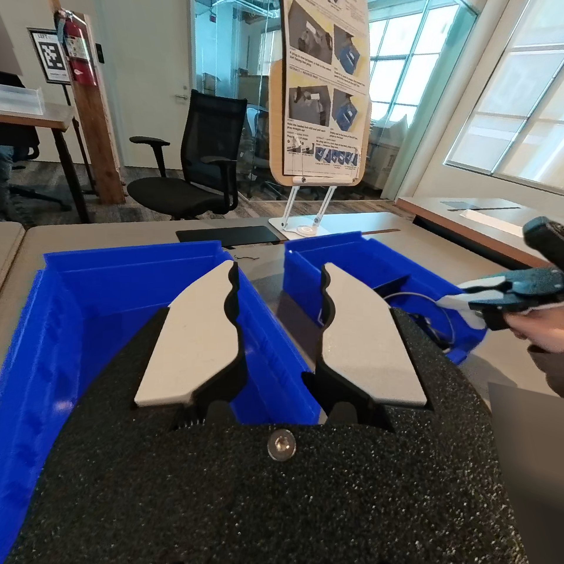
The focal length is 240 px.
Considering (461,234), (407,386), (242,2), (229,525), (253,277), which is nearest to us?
(229,525)

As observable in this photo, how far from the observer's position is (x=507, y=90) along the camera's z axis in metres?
3.136

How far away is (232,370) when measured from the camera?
0.068 m

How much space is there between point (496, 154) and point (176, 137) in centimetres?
451.1

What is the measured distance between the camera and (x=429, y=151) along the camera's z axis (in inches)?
153.47

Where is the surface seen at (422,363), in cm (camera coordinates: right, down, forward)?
(4.2, 2.4, 7.0)

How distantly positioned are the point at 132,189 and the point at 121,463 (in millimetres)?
1705

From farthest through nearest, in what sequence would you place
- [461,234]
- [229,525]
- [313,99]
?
[461,234] → [313,99] → [229,525]

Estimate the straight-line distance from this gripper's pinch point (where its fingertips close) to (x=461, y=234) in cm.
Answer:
101.0

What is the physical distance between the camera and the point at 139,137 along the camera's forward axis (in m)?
1.402

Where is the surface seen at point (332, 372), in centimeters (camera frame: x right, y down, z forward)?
(1.4, 2.6, 6.8)

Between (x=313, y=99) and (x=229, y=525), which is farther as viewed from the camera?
(x=313, y=99)

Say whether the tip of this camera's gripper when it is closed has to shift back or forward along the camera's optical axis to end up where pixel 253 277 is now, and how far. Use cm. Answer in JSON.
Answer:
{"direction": "forward", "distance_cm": 35.0}

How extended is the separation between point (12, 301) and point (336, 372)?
483 mm

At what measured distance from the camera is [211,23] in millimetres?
2859

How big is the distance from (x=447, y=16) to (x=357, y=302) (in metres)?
5.497

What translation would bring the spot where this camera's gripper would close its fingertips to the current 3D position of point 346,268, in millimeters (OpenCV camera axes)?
(151, -22, 407)

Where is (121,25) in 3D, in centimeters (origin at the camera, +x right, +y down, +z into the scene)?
(-168.6, -269.3, 248.9)

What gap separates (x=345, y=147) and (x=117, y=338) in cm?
66.5

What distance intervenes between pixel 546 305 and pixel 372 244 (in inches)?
10.78

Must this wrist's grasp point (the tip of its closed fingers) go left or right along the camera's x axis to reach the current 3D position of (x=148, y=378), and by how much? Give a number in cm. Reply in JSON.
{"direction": "left", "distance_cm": 3.6}

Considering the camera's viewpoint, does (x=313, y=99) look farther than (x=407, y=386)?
Yes

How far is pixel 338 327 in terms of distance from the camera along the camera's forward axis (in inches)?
3.24

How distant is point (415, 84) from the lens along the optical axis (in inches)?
153.19

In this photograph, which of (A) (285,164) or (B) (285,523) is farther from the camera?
(A) (285,164)

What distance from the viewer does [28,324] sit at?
0.207 m

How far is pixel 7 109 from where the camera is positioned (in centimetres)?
111.9
